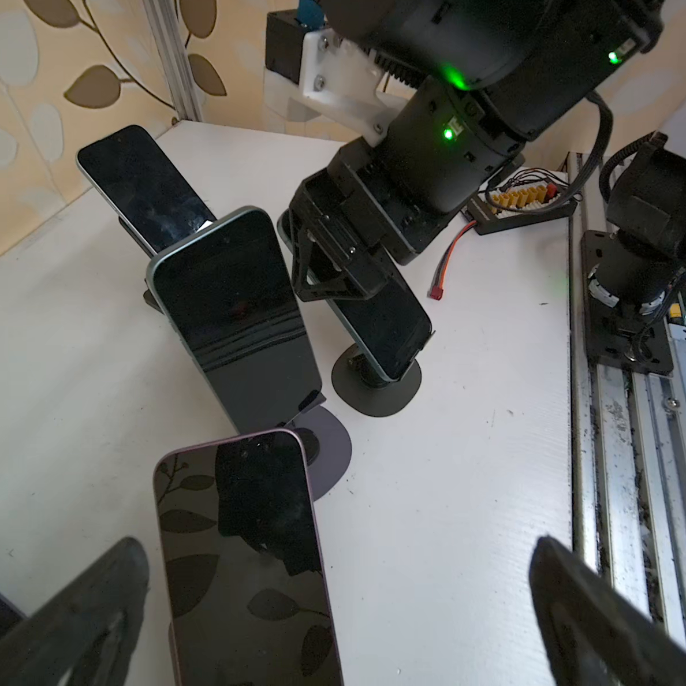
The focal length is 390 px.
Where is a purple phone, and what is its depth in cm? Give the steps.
Pixel: (241, 562)
Edge pixels: (167, 577), (320, 555)
Span in the image = √((320 - 167)² + (577 - 555)²) = 155 px
Real span ≈ 6.8 cm
Distance = focal length × real span / span in the image = 390 × 6.8 / 155 = 17.1 cm
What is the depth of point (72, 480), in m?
0.320
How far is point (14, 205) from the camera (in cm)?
54.7
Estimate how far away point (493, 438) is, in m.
0.328
